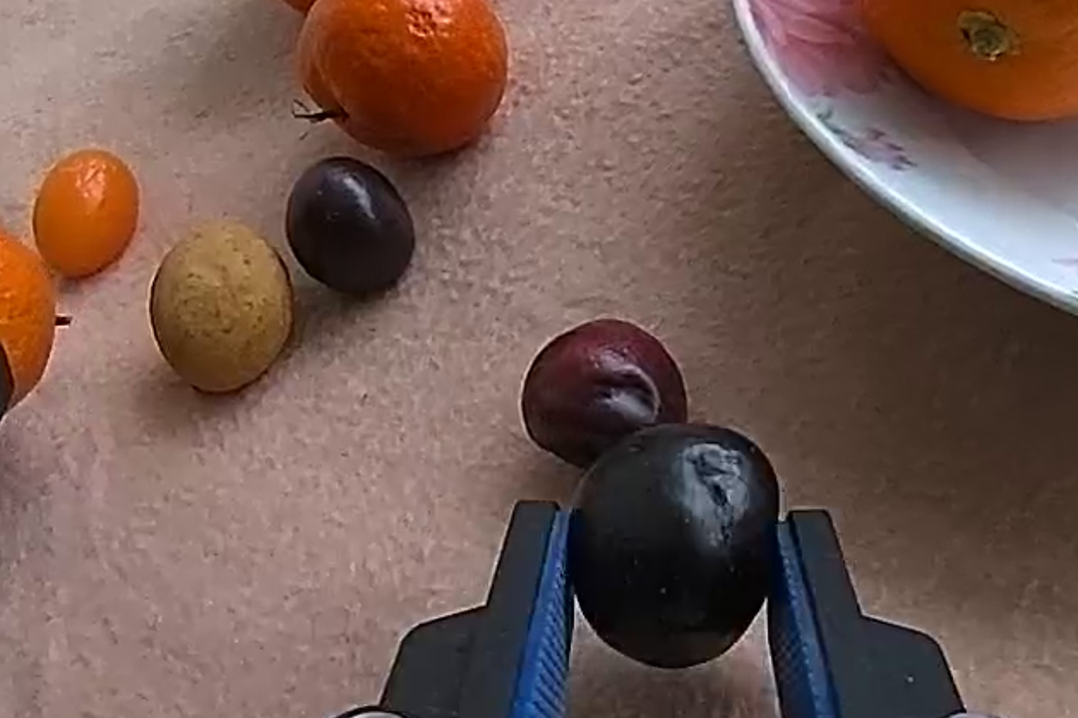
If a divider were set up midway between the smaller mandarin near (84, 206) and the dark plum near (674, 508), which compartment would the smaller mandarin near (84, 206) end up in, from the camera's view: right or left? Return JSON. -> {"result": "left"}
Which would survive longer if the image were gradually cropped from the right: the smaller mandarin near (84, 206) or the dark plum? Return JSON. -> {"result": "the smaller mandarin"}
Using screen coordinates where y increases downward, is the dy needed to move a cursor from the smaller mandarin near (84, 206) to the dark plum positive or negative? Return JSON. -> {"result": "positive"}
If the photo were a map with north at the top, would the dark plum be south of the smaller mandarin near (84, 206)? Return JSON. -> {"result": "yes"}
